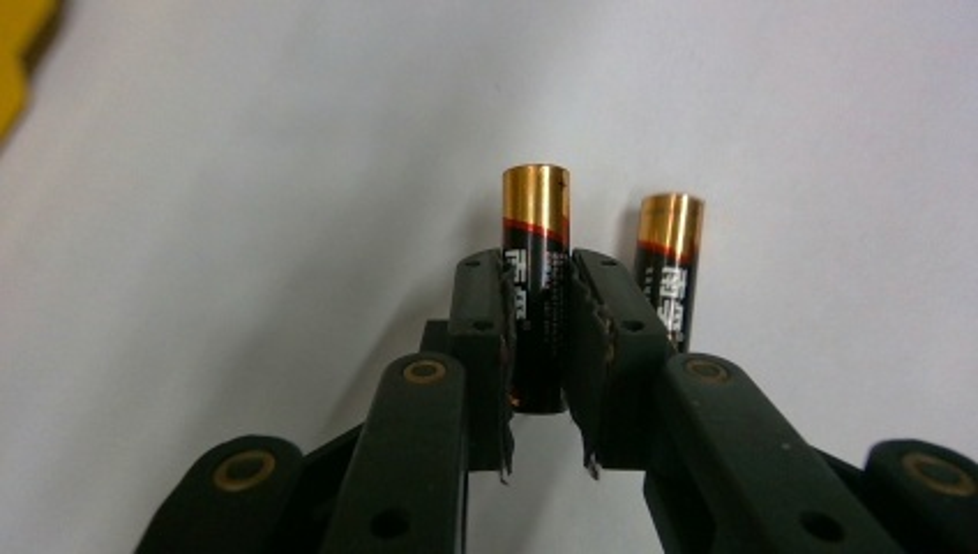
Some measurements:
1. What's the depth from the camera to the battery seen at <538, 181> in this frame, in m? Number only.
0.086
